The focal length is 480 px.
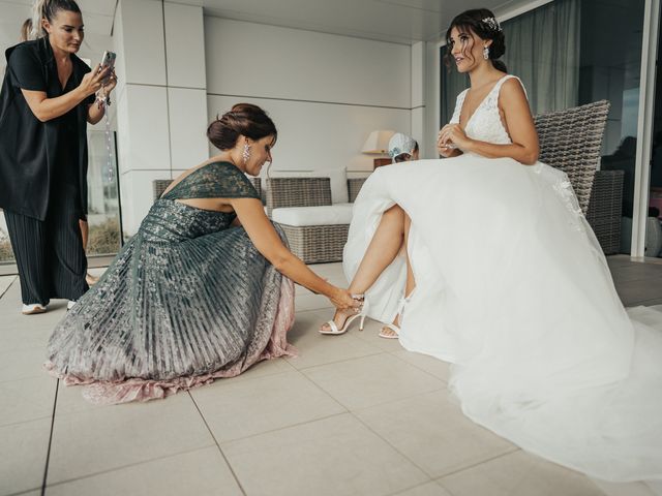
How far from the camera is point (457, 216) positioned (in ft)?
5.42

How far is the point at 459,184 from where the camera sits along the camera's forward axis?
169cm

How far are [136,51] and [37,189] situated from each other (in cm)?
296

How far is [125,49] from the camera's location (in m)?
4.78

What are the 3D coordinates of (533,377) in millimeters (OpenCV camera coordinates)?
(566, 363, 1329)

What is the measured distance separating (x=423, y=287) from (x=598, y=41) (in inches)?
159

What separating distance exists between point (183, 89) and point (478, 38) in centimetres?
384

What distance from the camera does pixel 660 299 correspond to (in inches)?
107

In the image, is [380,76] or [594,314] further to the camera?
[380,76]

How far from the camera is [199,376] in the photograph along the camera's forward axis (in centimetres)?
158

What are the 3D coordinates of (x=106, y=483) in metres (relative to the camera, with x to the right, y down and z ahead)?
(-0.49, 0.51, 1.03)

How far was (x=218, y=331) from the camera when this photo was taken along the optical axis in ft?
5.32

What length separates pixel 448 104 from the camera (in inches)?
248

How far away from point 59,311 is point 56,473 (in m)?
1.81

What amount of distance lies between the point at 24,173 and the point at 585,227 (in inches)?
103

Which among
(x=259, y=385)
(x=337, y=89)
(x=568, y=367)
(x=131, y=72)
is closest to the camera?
(x=568, y=367)

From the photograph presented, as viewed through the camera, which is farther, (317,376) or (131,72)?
(131,72)

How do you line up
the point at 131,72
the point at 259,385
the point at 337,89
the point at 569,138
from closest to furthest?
the point at 259,385 < the point at 569,138 < the point at 131,72 < the point at 337,89

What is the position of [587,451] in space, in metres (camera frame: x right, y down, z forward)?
(0.57, 0.45, 1.06)

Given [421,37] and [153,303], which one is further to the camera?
[421,37]

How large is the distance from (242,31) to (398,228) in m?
4.36

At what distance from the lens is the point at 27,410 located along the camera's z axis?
1.40 m

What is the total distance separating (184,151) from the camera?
513cm
